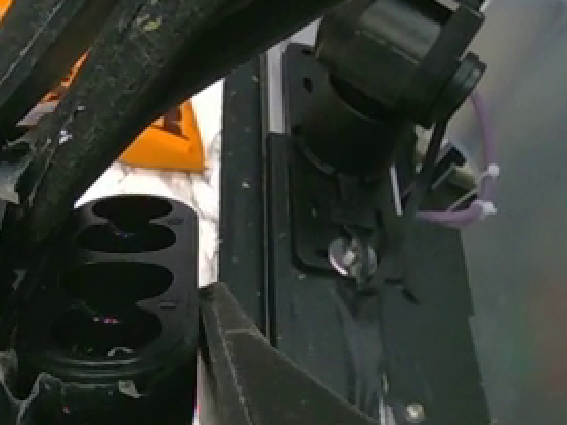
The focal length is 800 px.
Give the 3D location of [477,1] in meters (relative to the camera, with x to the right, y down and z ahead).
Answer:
(0.097, -0.107, 0.423)

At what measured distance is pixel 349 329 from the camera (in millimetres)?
469

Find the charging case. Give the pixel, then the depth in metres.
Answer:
(111,305), 0.117 metres

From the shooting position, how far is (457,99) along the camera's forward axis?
44.7 centimetres

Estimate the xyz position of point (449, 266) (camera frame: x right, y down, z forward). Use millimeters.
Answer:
(101, 34, 524)

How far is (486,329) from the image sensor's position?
1.651ft

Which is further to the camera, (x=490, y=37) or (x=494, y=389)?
(x=490, y=37)

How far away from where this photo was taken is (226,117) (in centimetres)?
54.4

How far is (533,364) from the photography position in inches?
19.67

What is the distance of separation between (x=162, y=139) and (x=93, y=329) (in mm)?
374

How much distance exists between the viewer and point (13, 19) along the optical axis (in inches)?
3.83

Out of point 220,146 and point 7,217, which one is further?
point 220,146

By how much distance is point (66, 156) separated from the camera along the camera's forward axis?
0.102 m

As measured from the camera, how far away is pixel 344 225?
50.7 centimetres

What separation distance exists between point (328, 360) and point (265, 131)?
0.567 feet

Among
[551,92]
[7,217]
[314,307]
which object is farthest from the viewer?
[551,92]

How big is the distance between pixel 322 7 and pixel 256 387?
0.072 m

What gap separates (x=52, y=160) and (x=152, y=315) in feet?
0.090
